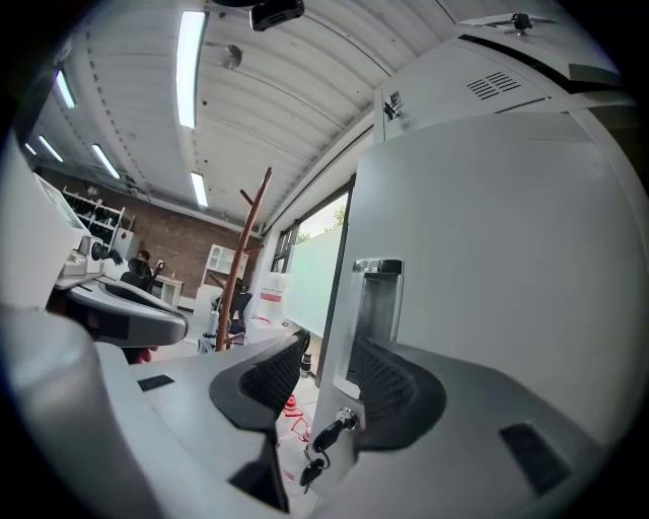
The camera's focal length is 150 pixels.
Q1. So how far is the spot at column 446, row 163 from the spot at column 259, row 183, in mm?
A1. It's about 3083 mm.

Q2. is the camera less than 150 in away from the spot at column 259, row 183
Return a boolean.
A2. true

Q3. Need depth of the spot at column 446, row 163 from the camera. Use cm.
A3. 9.4 cm or so.

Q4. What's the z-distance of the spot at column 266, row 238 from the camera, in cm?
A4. Roughly 385.4 cm.

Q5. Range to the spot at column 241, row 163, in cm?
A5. The spot at column 241, row 163 sits about 200.4 cm away.

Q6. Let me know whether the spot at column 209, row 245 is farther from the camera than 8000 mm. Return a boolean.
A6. false

